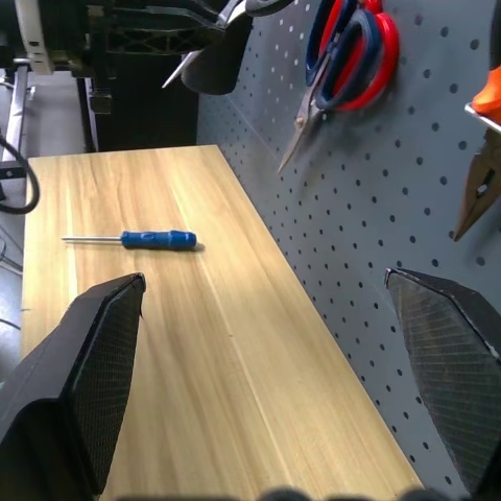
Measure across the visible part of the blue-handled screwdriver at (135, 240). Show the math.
Actual size ≈ 15.6 cm
Edge pixels: (64, 240), (196, 240)
Size in pixels = 196 - 64 = 132 px
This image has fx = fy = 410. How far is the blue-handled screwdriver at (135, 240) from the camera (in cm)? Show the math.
Distance = focal length · actual size / size in pixels = 410 · 15.6 / 132 = 48.5 cm
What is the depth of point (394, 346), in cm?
31.9
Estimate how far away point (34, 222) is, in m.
0.50
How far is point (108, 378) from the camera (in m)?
0.08
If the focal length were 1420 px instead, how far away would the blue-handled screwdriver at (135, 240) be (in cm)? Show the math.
Distance = focal length · actual size / size in pixels = 1420 · 15.6 / 132 = 167.8 cm
